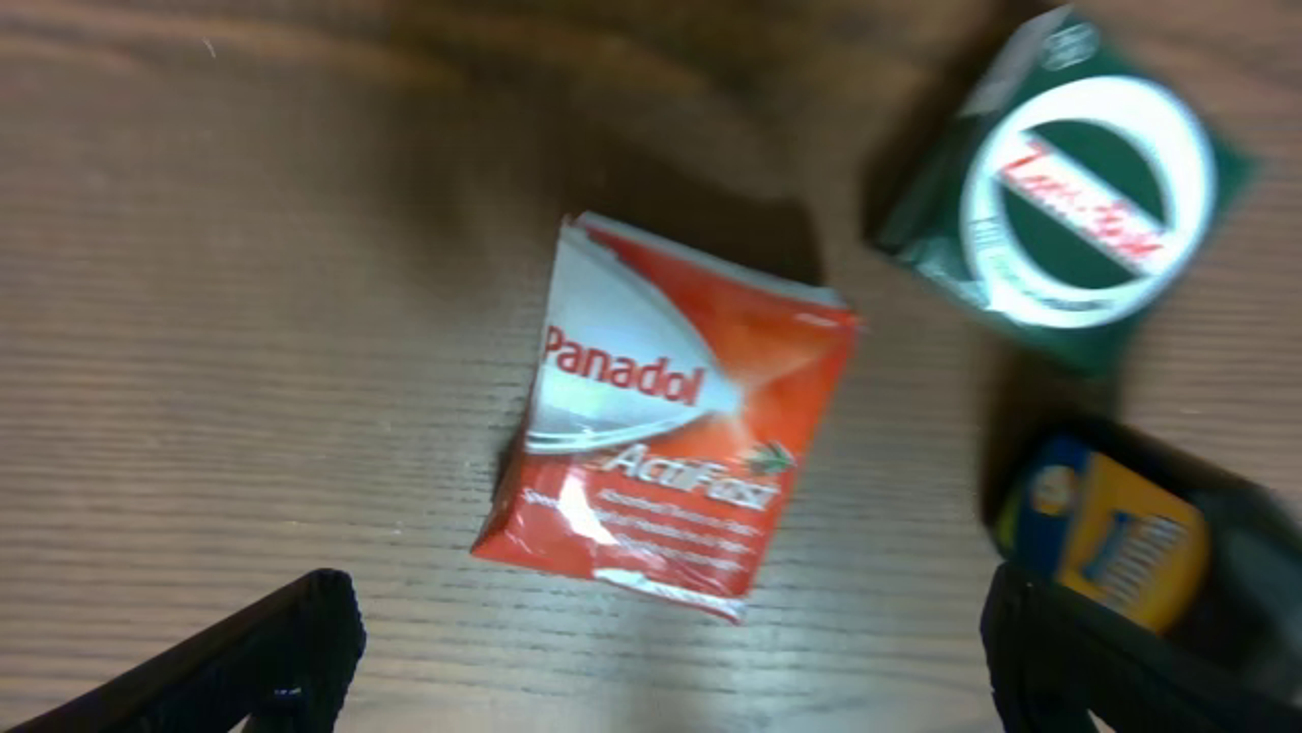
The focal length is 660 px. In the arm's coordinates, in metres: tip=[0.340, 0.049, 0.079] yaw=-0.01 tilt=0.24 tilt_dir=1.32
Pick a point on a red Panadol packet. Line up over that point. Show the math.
Red Panadol packet: pixel (694, 357)
Going straight down, the gripper lands at: (635, 460)
Gap right in the picture ≈ 0.013 m
Gap up in the picture ≈ 0.024 m
Picture right, in the arm's axes = (cos(yaw), sin(yaw)) = (cos(-0.01), sin(-0.01)) = (1.000, -0.010)
Picture up, in the arm's axes = (-sin(yaw), cos(yaw)) = (0.010, 1.000)
Move = gap right × picture right + gap up × picture up = 0.013 × (1.000, -0.010) + 0.024 × (0.010, 1.000) = (0.013, 0.024) m
New position = tip + move = (0.340, 0.049) + (0.013, 0.024) = (0.353, 0.073) m
Distance to move = √(0.013² + 0.024²) = 0.027 m
Lined up already (within 0.02 m)? 0.027 ≥ 0.02, so no
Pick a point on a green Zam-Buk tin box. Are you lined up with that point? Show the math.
Green Zam-Buk tin box: pixel (1069, 192)
Going straight down, the gripper lands at: (635, 460)
Gap right in the picture ≈ 0.099 m
Gap up in the picture ≈ 0.061 m
Picture right, in the arm's axes = (cos(yaw), sin(yaw)) = (cos(-0.01), sin(-0.01)) = (1.000, -0.010)
Picture up, in the arm's axes = (-sin(yaw), cos(yaw)) = (0.010, 1.000)
Move = gap right × picture right + gap up × picture up = 0.099 × (1.000, -0.010) + 0.061 × (0.010, 1.000) = (0.100, 0.060) m
New position = tip + move = (0.340, 0.049) + (0.100, 0.060) = (0.440, 0.109) m
Distance to move = √(0.100² + 0.060²) = 0.117 m
Lined up (within 0.02 m)? 0.117 ≥ 0.02, so no
